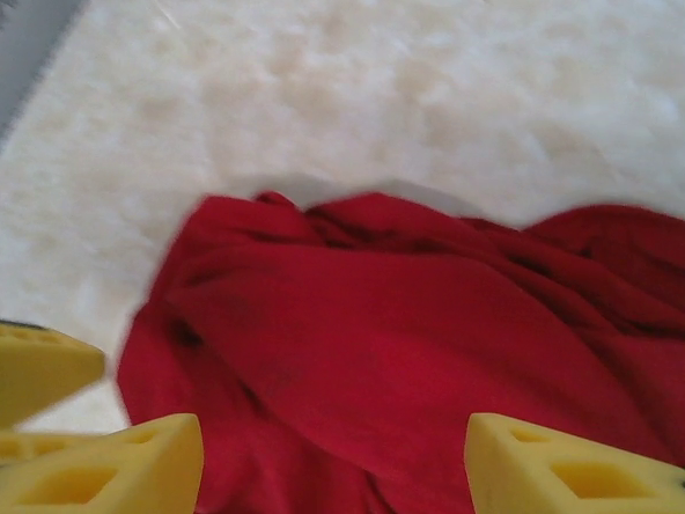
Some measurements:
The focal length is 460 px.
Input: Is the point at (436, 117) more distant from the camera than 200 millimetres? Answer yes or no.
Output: Yes.
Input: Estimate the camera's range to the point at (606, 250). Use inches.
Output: 11.1
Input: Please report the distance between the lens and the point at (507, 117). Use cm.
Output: 34.1
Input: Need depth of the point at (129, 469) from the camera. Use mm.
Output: 67
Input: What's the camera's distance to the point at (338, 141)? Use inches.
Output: 15.0
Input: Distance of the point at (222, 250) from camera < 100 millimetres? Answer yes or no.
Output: No.
